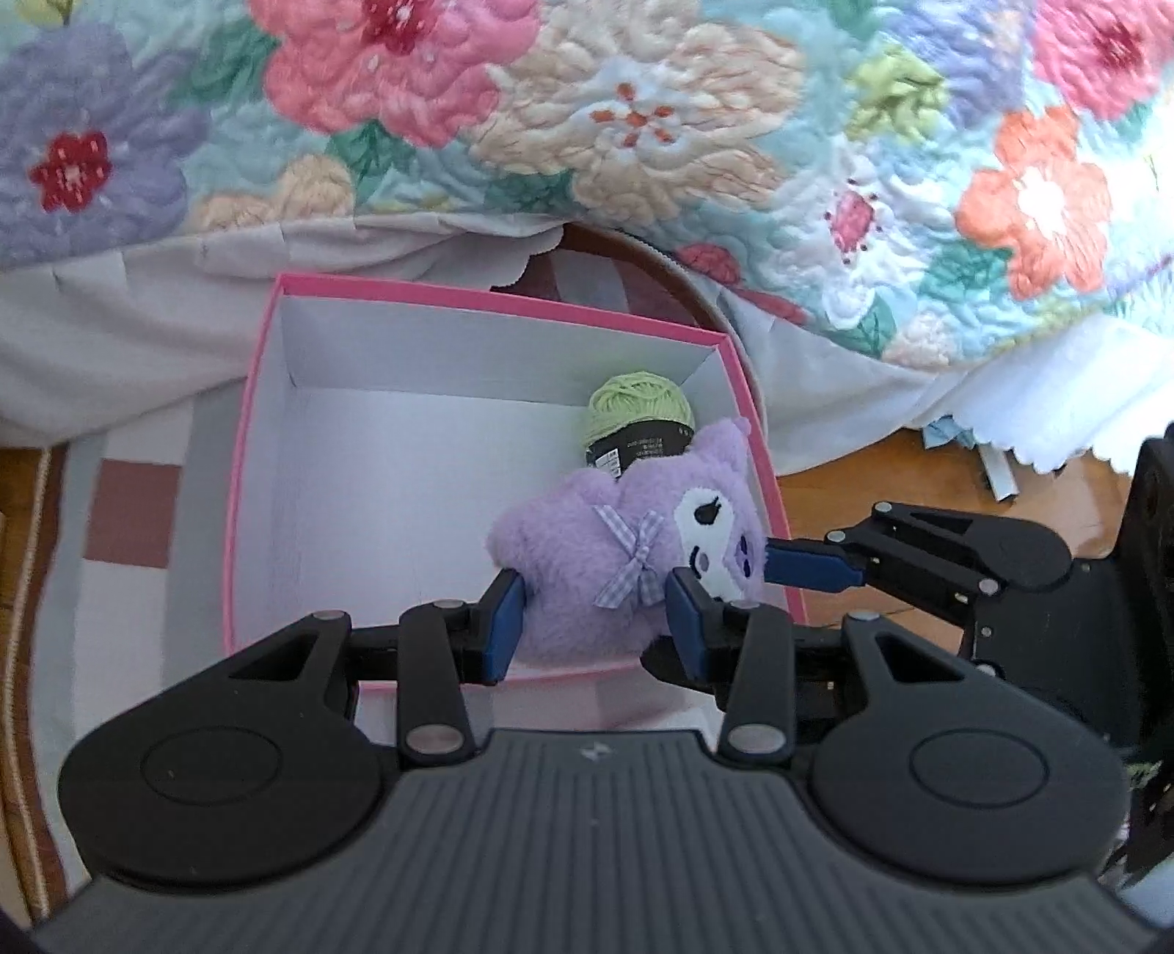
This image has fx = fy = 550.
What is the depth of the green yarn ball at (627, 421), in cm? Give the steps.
True size: about 7.3 cm
Edge pixels: (582, 438), (686, 400)
Size in the image = sqrt((686 - 582)^2 + (438 - 400)^2) = 111 px
Distance from the camera = focal length * true size / size in the image = 550 * 7.3 / 111 = 36.2 cm
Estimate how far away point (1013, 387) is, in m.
0.491
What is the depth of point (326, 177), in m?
0.260
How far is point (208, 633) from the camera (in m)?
0.240
